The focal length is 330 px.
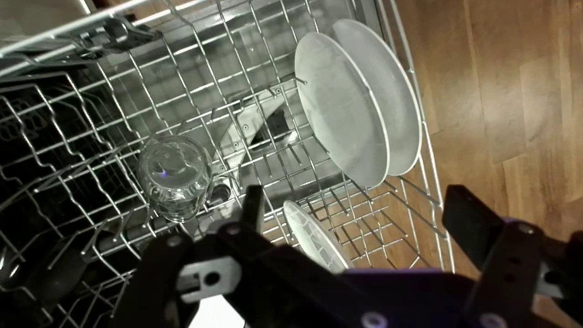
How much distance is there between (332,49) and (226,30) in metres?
0.168

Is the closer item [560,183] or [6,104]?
[6,104]

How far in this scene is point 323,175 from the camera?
1.766 ft

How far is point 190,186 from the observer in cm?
35.4

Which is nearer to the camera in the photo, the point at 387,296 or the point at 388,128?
the point at 387,296

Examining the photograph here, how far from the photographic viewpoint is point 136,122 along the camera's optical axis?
0.463m

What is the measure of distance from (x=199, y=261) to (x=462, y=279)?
79 millimetres

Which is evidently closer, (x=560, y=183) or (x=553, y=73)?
(x=553, y=73)

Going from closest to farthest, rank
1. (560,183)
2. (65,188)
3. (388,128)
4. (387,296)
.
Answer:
(387,296) → (388,128) → (65,188) → (560,183)

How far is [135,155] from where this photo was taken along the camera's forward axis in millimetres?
480

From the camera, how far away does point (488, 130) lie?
3.949 ft

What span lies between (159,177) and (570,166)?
5.073 feet

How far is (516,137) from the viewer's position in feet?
4.025

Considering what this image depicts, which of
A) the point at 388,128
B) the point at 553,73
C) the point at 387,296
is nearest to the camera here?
the point at 387,296

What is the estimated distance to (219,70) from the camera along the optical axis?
0.471 metres

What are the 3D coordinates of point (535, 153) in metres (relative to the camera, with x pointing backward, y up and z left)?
(-1.259, 0.041, -0.911)

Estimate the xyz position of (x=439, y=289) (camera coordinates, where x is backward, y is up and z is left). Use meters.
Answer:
(-0.089, -0.034, -0.039)

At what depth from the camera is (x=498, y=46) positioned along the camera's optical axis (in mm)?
1114

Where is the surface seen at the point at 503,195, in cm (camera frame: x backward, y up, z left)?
(-129.4, -11.9, -81.4)

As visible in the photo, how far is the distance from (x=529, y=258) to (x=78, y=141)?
51.1cm

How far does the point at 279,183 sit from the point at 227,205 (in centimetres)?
9.2

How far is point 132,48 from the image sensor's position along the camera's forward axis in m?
0.443

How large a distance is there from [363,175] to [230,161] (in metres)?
0.226
